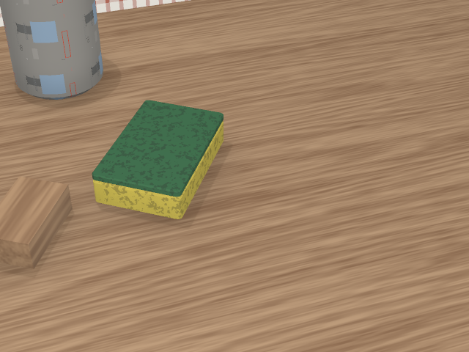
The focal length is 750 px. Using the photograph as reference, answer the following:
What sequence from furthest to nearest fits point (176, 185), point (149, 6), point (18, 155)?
point (149, 6)
point (18, 155)
point (176, 185)

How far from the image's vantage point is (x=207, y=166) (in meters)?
0.623

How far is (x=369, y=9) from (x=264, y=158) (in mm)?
313

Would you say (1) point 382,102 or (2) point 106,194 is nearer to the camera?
(2) point 106,194

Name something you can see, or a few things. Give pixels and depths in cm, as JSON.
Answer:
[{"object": "block", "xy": [31, 219], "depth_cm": 54.1}]

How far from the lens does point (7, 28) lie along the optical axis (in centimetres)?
67.5

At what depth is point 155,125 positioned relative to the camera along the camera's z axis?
0.627m

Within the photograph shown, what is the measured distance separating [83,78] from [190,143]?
0.158 metres

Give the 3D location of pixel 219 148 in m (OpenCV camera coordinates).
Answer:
(-0.013, -0.024, 0.649)

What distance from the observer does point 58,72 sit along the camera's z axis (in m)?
0.687

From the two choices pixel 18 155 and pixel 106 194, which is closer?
pixel 106 194

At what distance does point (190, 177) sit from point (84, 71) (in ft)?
0.624

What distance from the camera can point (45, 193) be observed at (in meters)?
0.565

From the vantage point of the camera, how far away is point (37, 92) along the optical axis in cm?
70.1

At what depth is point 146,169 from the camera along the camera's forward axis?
0.581 m

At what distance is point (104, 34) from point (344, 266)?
415 millimetres

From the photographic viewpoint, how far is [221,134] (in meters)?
0.647

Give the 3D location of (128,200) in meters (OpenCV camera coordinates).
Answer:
(-0.082, 0.019, 0.580)
